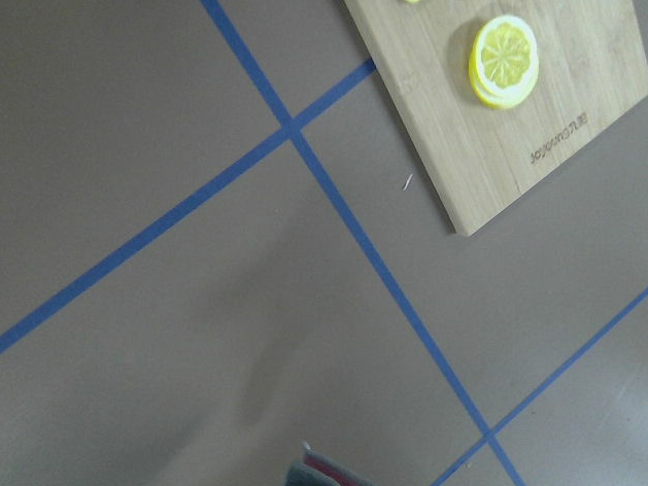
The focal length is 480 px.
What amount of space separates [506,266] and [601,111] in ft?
0.53

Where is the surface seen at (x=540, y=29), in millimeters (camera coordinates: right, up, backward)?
(177, 175, -391)

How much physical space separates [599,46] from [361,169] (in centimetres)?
24.0

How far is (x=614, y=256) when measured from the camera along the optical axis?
0.48 m

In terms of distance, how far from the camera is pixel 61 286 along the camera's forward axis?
0.32 meters

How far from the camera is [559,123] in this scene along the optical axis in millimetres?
412

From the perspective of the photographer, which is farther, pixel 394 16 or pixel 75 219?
pixel 394 16

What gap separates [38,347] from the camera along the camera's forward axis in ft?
1.06

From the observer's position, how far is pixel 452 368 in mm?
433

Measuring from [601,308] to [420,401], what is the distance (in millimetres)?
217

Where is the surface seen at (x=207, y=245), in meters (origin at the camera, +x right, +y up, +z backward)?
(-0.085, -0.002, -0.351)

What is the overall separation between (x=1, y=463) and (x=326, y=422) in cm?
23.4

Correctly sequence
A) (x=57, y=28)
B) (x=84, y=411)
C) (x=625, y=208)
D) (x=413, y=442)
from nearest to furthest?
(x=57, y=28)
(x=84, y=411)
(x=413, y=442)
(x=625, y=208)

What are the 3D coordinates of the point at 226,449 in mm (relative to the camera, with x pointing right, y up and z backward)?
(-76, -161, -373)

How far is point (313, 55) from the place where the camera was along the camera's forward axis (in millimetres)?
358

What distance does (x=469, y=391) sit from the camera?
17.39 inches

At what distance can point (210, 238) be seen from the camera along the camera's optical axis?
13.82 inches

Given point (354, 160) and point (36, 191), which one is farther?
point (354, 160)

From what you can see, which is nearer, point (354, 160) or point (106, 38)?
point (106, 38)

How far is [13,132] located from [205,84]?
0.13 metres

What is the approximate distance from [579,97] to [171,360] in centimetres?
40.1

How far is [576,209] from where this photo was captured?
0.46 meters

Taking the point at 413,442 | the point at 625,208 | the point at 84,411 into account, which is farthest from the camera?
the point at 625,208
